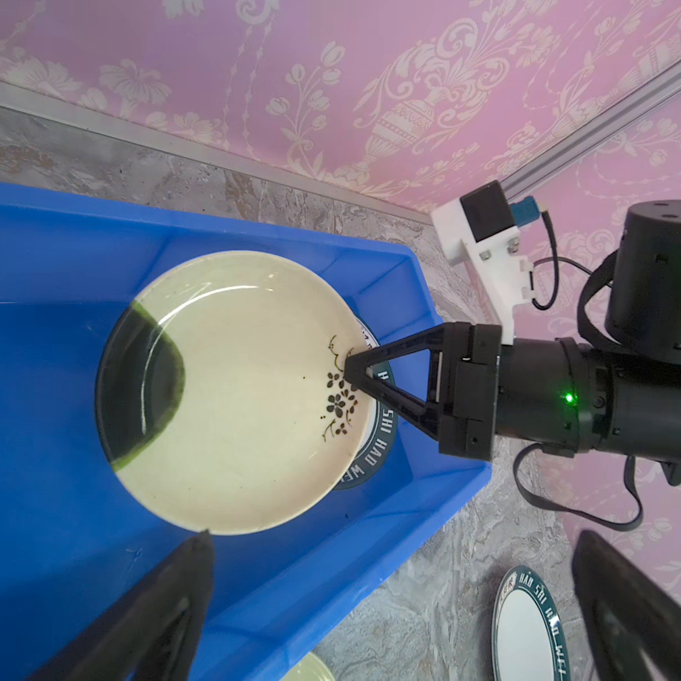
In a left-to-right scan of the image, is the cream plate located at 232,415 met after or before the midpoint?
Before.

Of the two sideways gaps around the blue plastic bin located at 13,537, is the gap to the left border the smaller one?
Yes.

